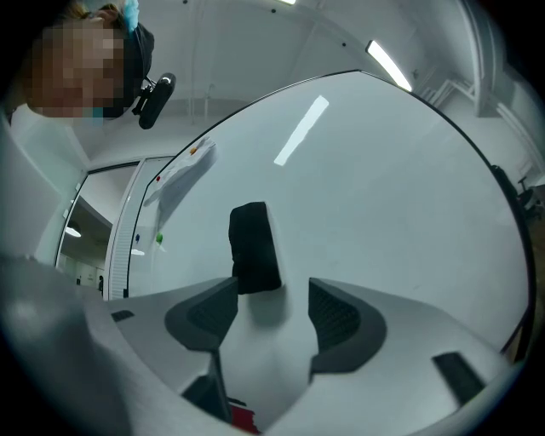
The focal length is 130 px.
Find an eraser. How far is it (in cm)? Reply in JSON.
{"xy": [255, 247], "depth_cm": 13.9}
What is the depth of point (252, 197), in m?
0.215
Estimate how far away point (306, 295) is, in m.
0.132
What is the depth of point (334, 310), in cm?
6.2
